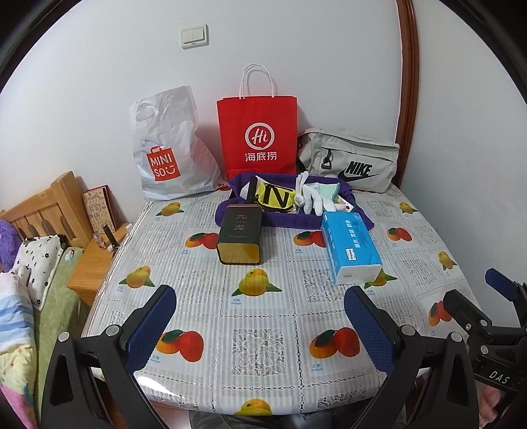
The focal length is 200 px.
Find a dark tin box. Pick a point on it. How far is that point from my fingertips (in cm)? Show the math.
Where the fingertips would meet: at (259, 282), depth ≈ 13.1 cm
Dark tin box: at (240, 236), depth ≈ 36.8 cm
Ahead = object depth - fingertip depth = 36.8 - 13.1 = 23.7 cm
Right of the fingertips ≈ -3.5 cm
Down from the fingertips ≈ -2.2 cm
Distance = √(ahead² + right² + down²) = √(23.7² + (-3.5)² + (-2.2)²) = 24.1 cm
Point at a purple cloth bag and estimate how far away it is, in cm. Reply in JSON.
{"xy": [283, 219], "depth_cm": 46.7}
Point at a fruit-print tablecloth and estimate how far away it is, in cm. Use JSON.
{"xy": [263, 297], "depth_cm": 33.8}
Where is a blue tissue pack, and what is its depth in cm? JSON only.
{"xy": [350, 251], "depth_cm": 33.6}
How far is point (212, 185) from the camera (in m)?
0.593
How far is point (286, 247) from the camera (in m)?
0.430
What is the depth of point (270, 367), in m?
0.244
